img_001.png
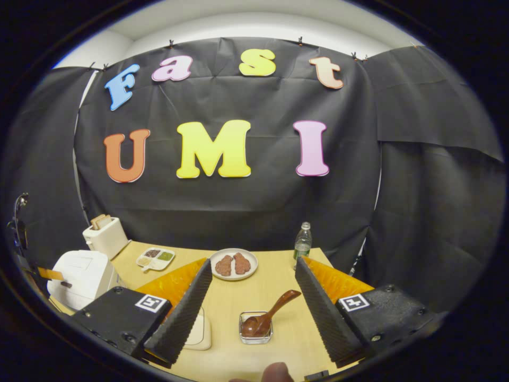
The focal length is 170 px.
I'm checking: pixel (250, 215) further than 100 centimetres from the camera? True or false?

False

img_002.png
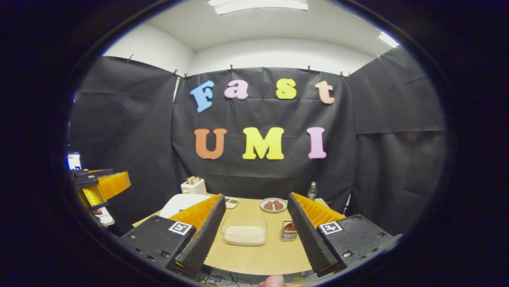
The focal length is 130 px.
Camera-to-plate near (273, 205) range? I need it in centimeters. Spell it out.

Eighty-four centimetres

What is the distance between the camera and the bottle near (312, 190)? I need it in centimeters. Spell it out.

Seventy-five centimetres

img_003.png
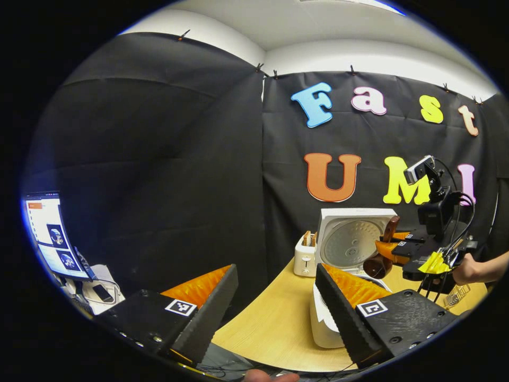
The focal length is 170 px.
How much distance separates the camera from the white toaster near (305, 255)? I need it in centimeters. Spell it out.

Sixty-two centimetres

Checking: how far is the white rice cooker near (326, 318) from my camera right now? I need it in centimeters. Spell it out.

Twenty-six centimetres

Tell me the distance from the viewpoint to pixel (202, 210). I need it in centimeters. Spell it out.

Seventy-seven centimetres

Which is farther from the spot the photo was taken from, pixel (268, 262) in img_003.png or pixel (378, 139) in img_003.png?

Pixel (268, 262) in img_003.png

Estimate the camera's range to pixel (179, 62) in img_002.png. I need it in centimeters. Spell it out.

One hundred four centimetres

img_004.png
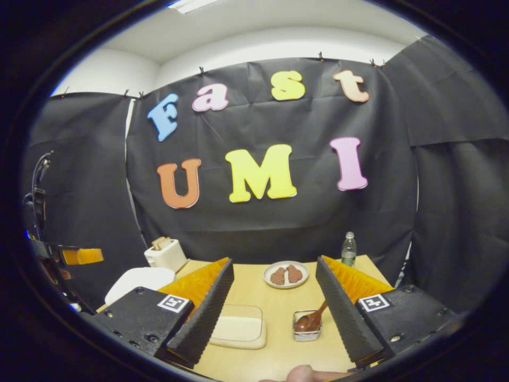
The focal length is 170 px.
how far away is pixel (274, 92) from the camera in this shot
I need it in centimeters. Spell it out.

Eighty-eight centimetres

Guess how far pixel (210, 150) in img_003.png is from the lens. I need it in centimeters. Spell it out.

Seventy-eight centimetres

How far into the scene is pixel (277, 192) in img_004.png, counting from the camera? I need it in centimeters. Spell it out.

Eighty-nine centimetres

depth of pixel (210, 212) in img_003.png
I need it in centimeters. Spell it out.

Seventy-nine centimetres

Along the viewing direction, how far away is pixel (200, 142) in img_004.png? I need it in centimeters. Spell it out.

Ninety-four centimetres

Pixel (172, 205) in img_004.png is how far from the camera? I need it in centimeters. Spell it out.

Ninety-four centimetres

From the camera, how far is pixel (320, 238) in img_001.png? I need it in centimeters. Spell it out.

Eighty-seven centimetres

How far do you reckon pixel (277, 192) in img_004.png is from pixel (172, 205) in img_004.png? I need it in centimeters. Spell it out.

Sixty-two centimetres

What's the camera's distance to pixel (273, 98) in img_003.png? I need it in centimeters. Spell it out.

One hundred centimetres

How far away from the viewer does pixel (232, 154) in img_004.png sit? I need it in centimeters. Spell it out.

Ninety-three centimetres

